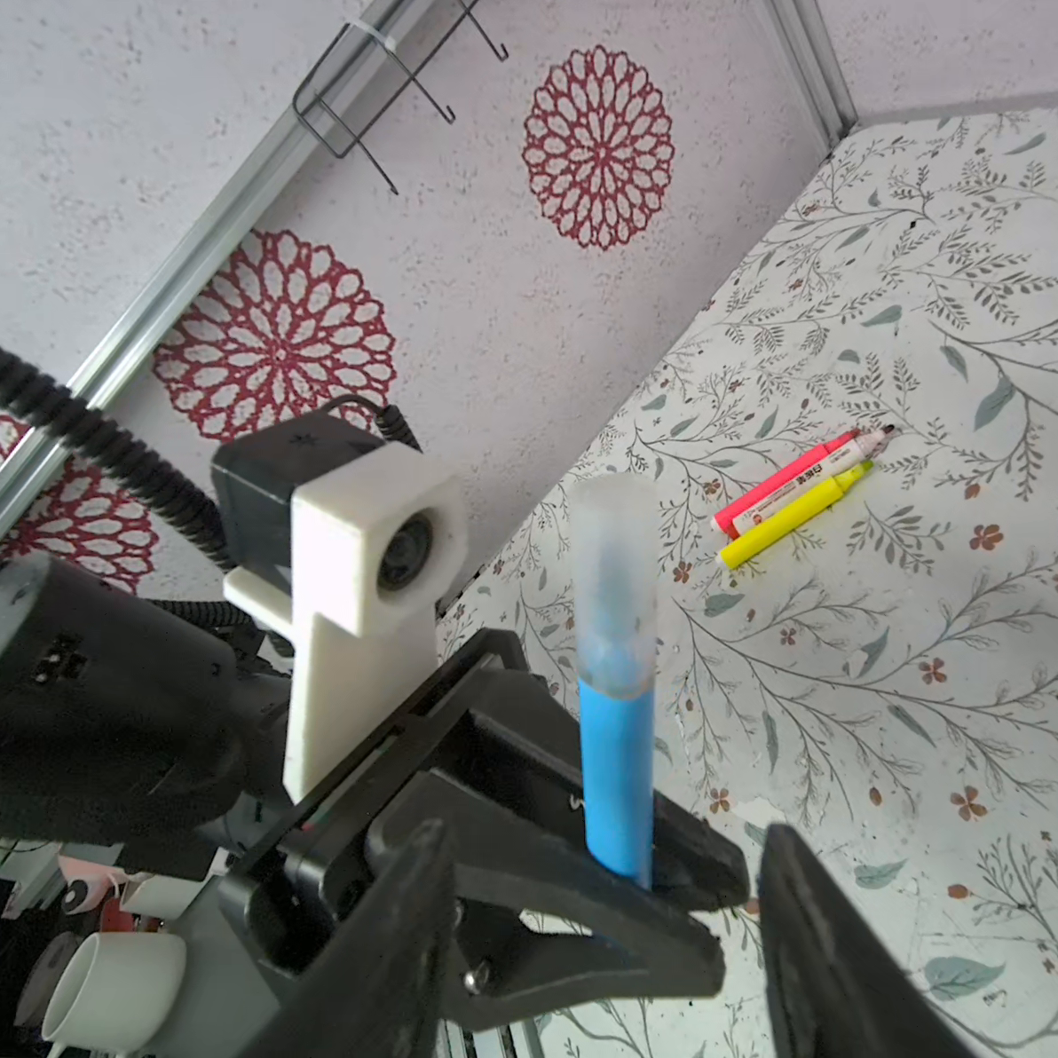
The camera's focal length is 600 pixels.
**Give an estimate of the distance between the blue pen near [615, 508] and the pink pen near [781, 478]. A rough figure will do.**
37 centimetres

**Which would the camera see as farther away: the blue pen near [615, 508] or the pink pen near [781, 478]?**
the pink pen

